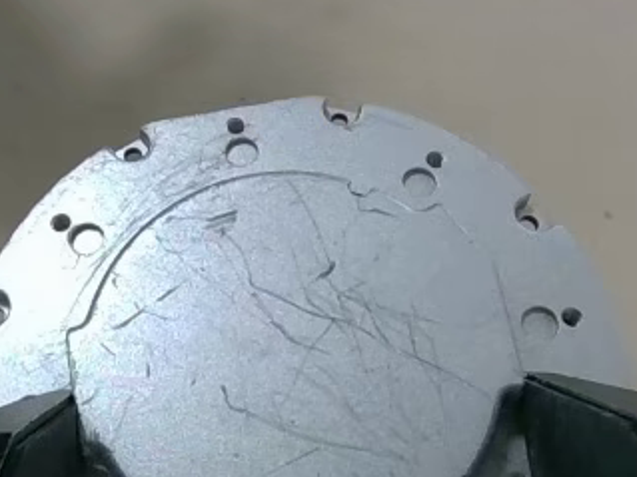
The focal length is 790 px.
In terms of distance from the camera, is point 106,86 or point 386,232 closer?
point 386,232

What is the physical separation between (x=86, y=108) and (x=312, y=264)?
0.12 metres

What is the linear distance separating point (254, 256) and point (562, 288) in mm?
41

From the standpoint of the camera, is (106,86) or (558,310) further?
(106,86)

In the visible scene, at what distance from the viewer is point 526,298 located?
0.11 meters

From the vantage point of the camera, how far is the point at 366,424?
9.6cm

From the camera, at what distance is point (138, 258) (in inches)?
4.09

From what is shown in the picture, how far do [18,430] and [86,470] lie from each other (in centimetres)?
2.2

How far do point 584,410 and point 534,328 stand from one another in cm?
2.2

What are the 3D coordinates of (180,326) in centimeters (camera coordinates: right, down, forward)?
(-1.8, 1.1, 10.0)

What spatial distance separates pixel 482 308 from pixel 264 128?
0.04m

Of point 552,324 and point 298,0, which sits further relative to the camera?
point 298,0

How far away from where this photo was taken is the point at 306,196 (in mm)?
109

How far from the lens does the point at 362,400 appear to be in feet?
0.32

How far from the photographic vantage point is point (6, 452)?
2.80 inches

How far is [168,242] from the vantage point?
105mm

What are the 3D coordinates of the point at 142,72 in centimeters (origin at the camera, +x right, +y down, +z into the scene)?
(-4.6, -4.3, 20.7)

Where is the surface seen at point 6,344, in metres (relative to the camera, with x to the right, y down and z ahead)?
(-0.041, 0.014, 0.099)

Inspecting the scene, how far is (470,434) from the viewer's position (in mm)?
97

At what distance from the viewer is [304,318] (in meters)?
0.10
